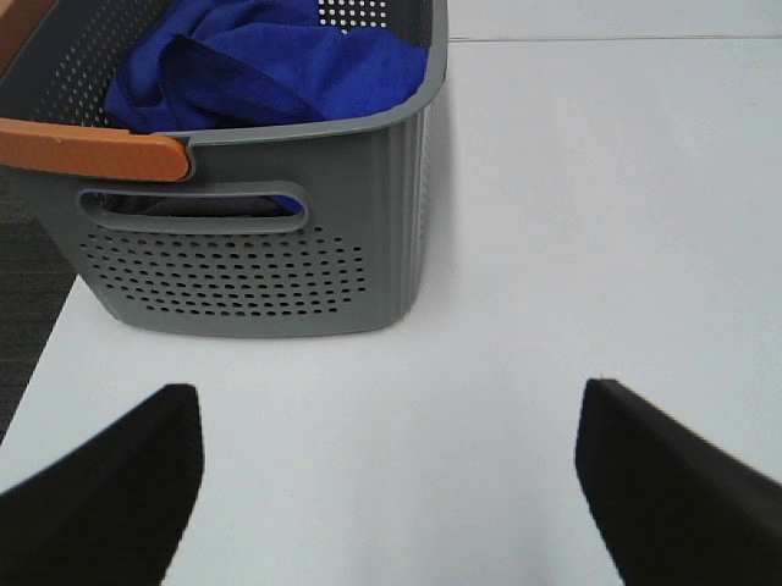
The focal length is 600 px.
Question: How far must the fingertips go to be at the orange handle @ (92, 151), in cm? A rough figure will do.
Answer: 23 cm

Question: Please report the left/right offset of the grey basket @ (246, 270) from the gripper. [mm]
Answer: left by 82 mm

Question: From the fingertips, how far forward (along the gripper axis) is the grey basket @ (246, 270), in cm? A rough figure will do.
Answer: 24 cm

